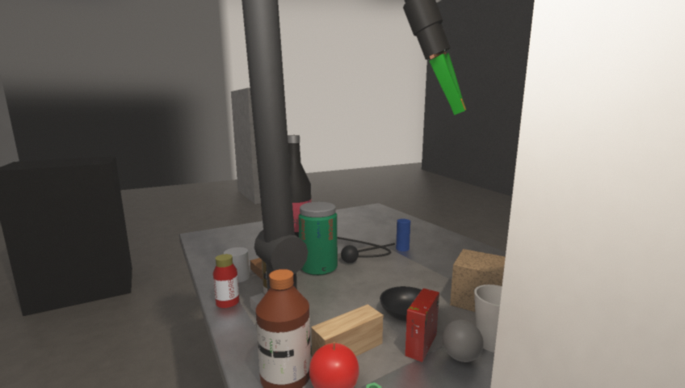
**How far does the ball at 463,340 lie from the point of view of this shot in cm?**
48.5 cm

**The box at 422,324 — depth in cm?**
49.2 cm

**Range to pixel 219,268 in cm?**
63.3 cm

**How far does the camera sit from the jar at 319,237 in cm?**
74.5 cm

**Please estimate how far the box at 422,324 lies from the jar at 319,237. Give it in cm.**
31.4 cm

